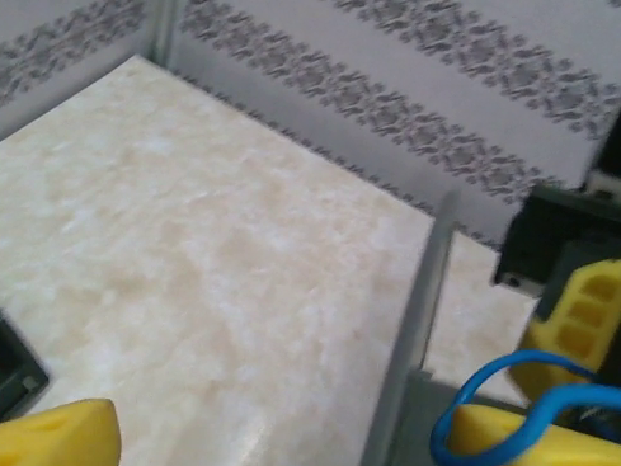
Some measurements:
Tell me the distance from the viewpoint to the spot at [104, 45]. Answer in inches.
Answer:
25.4 inches
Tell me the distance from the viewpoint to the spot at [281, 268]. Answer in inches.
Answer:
22.0 inches
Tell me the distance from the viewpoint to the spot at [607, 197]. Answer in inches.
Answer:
8.2 inches
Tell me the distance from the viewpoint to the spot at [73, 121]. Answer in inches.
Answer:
23.3 inches
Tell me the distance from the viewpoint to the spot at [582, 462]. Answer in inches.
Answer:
2.9 inches
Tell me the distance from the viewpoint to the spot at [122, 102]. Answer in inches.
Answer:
25.4 inches
